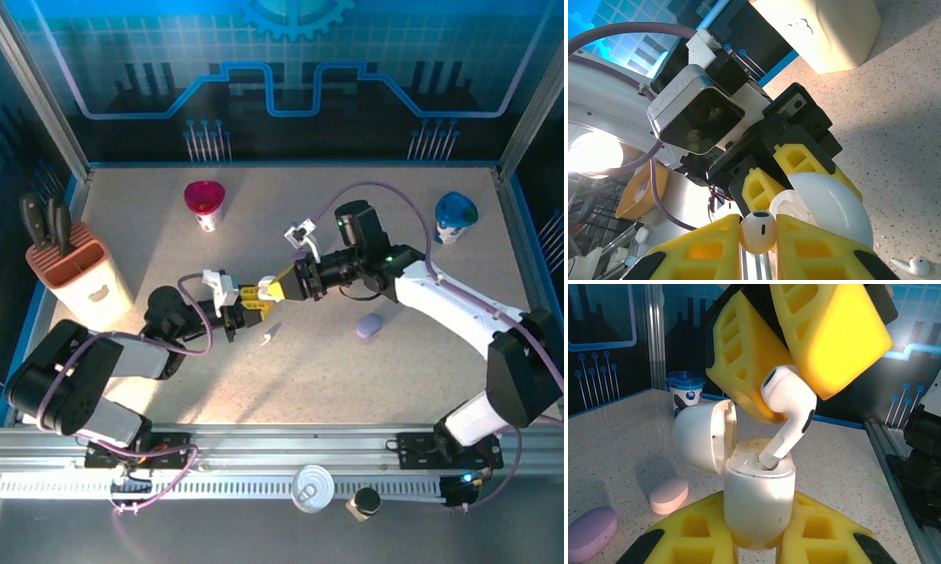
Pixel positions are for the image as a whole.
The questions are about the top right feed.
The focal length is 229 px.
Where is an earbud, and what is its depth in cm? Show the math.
Pixel: (758, 230)
Opposite edges: (758, 211), (758, 254)
Size in pixels = 254 − 211 = 43 px
Physical size ≈ 1.5 cm
Depth = focal length × physical size / size in pixels = 229 × 1.5 / 43 = 8.0 cm
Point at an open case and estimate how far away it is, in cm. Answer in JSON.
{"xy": [830, 204], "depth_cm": 8.6}
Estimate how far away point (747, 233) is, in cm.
8.4
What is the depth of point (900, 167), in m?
0.28
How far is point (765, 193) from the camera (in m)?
0.14
